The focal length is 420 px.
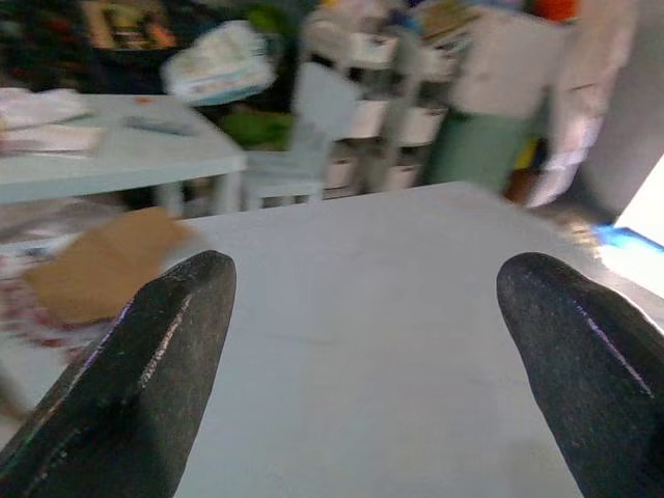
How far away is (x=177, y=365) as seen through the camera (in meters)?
0.066

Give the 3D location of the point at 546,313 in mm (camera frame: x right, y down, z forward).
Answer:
(42, 14, 82)

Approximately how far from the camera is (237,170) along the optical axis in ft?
3.328

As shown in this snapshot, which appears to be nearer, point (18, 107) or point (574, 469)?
point (574, 469)

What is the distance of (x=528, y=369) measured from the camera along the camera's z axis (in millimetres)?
91

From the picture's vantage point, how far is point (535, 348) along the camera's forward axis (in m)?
0.086

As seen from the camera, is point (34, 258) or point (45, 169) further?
point (45, 169)

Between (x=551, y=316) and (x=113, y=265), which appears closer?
(x=551, y=316)

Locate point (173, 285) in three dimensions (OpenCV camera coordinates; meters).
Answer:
(-0.028, 0.008, 0.075)

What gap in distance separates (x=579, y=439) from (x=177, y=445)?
67 millimetres

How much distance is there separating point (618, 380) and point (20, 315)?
25.6 cm

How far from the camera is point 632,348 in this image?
62 millimetres

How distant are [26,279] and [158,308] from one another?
0.717 feet

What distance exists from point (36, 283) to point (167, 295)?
210mm

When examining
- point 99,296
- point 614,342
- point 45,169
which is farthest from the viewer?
point 45,169

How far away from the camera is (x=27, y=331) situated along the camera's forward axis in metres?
0.210

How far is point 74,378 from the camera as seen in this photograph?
2.38 inches

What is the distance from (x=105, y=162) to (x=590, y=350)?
0.953 m

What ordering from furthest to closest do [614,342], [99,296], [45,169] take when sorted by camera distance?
[45,169]
[99,296]
[614,342]

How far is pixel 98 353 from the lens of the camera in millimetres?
62

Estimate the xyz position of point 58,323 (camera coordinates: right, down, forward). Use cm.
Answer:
(-14.2, 4.2, 21.7)

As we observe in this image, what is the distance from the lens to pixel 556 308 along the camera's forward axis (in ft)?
0.257

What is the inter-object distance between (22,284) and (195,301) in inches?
8.47
